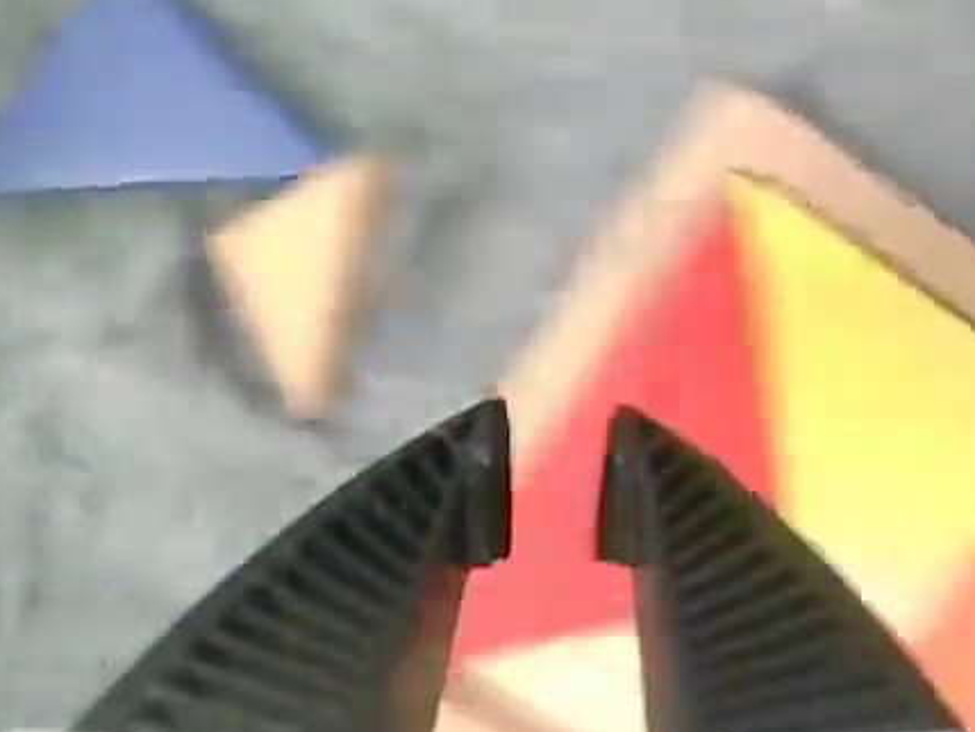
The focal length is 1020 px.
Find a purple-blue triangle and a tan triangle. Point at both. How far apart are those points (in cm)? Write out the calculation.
Purple-blue triangle: at (132, 101), depth ≈ 15.6 cm
Tan triangle: at (289, 260), depth ≈ 16.3 cm
Offset across the image ≈ 3.2 cm
Depth offset = 16.3 − 15.6 = 0.7 cm
Straight-line distance = √(offset across the image² + depth offset²) = √(3.2² + 0.7²) = 3.3 cm
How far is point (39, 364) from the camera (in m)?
0.172
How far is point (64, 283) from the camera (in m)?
0.170
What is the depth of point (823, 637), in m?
0.090
